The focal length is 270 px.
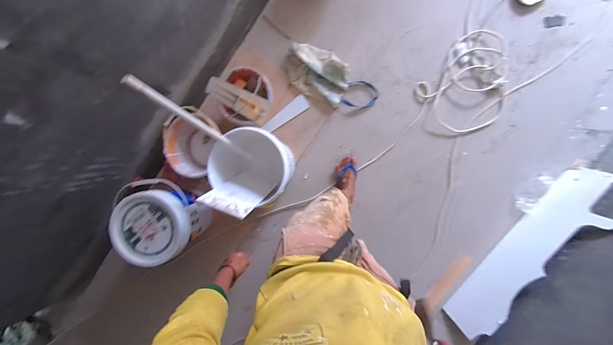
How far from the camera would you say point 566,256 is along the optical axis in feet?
3.386

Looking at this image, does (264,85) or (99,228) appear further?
(99,228)

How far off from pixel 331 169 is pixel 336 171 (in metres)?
0.034

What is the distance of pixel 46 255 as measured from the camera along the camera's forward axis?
117.5cm

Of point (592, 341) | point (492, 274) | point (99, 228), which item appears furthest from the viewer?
point (99, 228)

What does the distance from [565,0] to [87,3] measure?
1.819 metres

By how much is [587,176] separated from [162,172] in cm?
199.1

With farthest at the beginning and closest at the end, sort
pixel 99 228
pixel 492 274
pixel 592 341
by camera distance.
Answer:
pixel 99 228, pixel 492 274, pixel 592 341

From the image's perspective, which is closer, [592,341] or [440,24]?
[592,341]

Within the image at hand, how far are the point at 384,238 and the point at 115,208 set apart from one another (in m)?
1.231

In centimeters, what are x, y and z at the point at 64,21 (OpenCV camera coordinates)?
(-59.7, -37.2, 65.6)

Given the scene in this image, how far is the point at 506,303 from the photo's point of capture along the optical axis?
107.7 cm

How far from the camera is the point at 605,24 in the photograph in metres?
1.197

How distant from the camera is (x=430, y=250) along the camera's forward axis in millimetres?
1321

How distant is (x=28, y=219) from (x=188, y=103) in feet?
2.392

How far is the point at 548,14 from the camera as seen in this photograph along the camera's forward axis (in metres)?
1.204

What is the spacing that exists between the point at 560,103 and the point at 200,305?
64.45 inches

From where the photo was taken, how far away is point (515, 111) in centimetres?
125.4

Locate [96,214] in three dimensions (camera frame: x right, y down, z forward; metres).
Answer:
(-0.972, 0.193, 1.229)

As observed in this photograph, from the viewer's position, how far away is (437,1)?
125.6 centimetres

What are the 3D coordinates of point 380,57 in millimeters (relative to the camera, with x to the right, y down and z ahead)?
(359, -556, 1285)

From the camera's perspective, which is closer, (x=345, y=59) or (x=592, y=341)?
(x=592, y=341)

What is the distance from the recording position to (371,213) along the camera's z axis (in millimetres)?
1377
